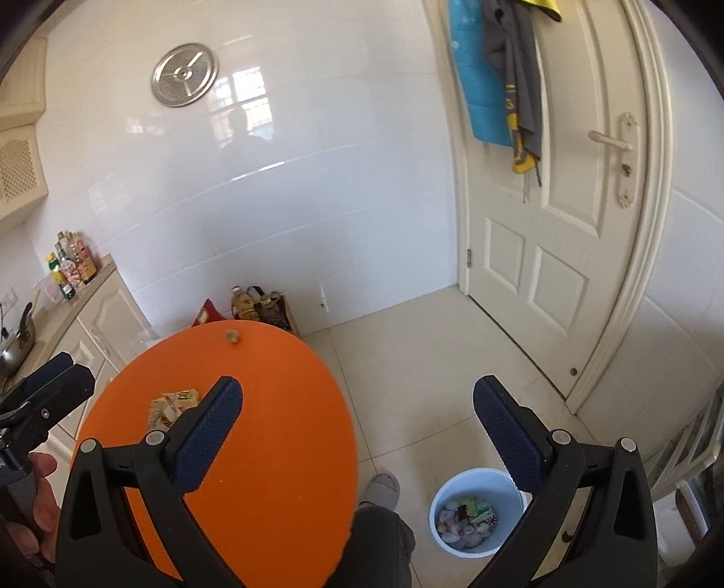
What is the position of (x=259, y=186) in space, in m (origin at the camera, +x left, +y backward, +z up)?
(0.351, -0.941, 0.416)

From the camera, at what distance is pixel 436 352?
1121mm

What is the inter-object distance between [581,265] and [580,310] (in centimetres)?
14.2

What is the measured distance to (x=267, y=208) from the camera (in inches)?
39.08

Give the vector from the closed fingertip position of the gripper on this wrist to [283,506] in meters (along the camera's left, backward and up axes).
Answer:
(0.066, -0.071, -0.158)

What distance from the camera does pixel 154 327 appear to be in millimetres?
1114

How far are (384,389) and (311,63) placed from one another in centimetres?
126.0

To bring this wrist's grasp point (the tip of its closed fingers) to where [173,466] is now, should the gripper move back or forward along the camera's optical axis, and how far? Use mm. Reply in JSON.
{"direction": "back", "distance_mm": 74}

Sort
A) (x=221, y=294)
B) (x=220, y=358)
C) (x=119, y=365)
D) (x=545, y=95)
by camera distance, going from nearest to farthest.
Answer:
(x=220, y=358)
(x=545, y=95)
(x=119, y=365)
(x=221, y=294)

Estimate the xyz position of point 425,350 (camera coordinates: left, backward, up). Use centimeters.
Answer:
(-29.9, -113.8, -22.3)

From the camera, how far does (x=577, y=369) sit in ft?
2.263

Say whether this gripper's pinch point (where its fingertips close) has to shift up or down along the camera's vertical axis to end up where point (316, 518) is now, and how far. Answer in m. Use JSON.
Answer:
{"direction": "down", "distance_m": 0.158}

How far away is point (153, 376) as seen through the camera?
38.0cm

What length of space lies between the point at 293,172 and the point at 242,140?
234 millimetres

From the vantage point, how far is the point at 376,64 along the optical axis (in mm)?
774

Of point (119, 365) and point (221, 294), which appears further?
point (221, 294)

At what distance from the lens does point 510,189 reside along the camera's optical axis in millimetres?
802

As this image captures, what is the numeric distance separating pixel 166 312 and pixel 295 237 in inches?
28.00

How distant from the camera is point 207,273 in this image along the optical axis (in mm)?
1058

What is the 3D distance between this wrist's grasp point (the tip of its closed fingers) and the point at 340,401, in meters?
0.183

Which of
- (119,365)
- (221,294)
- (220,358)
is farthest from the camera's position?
(221,294)

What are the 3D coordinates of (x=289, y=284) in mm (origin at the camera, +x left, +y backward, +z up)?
(281, -1189, 57)

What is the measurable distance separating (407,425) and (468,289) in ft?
2.552

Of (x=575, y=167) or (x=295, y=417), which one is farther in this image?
(x=575, y=167)

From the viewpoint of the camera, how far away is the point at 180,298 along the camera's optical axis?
3.525 ft

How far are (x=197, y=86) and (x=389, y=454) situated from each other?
4.765 ft

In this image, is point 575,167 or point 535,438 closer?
point 535,438
